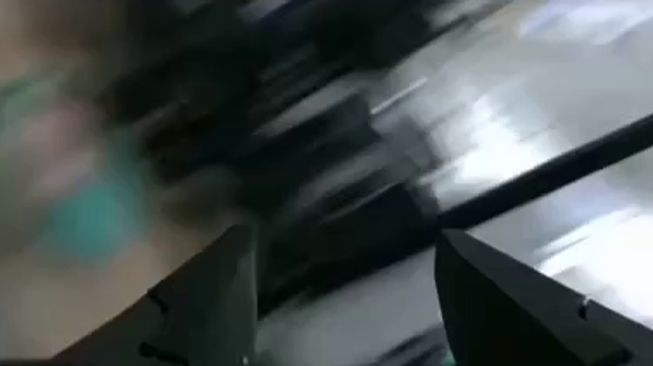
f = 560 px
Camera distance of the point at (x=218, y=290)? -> ~3.0 in
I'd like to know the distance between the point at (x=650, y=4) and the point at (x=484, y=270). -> ~73.8 in
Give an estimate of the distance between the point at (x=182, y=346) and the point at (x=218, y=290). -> ~0.6 in
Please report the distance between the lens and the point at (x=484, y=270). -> ~3.5 in
